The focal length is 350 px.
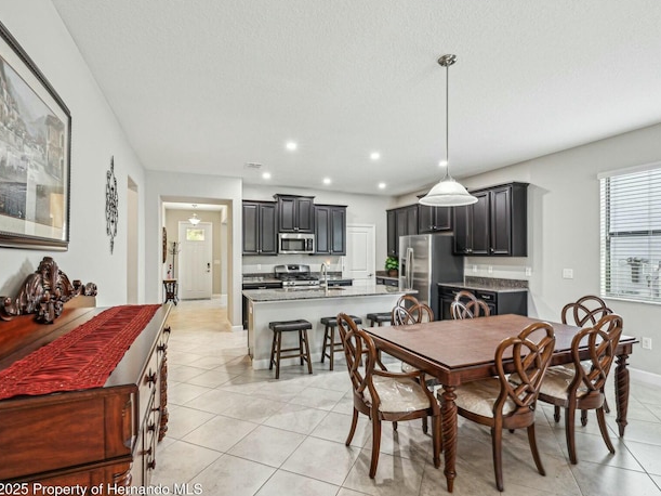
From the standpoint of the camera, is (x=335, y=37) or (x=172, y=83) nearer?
(x=335, y=37)

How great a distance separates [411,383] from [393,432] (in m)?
0.55

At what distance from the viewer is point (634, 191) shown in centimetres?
392

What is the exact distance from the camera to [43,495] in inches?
34.7

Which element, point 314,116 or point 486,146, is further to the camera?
point 486,146

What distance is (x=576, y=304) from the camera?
3.39 m

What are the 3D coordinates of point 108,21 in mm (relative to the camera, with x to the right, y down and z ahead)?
(-1330, -1359, 2101)

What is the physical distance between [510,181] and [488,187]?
0.32 metres

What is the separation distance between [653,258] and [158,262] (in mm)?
6720

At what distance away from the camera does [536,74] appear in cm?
271

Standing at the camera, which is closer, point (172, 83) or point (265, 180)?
point (172, 83)

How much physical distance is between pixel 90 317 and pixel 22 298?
54 centimetres

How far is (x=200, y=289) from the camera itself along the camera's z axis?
34.3 feet

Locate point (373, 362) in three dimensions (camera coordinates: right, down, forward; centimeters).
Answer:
(26, 68, 205)

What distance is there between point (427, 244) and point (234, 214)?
11.3ft

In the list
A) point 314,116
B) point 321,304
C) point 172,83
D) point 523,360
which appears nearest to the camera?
point 523,360

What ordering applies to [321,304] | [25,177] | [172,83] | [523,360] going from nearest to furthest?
[25,177]
[523,360]
[172,83]
[321,304]

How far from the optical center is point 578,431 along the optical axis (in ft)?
8.72

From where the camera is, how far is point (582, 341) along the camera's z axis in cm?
261

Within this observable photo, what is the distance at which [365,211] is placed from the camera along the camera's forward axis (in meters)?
8.19

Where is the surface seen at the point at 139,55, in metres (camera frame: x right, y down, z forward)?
(-1.35, -1.35, 2.47)

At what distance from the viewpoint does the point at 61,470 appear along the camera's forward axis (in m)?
0.89

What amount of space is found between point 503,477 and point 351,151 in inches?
152
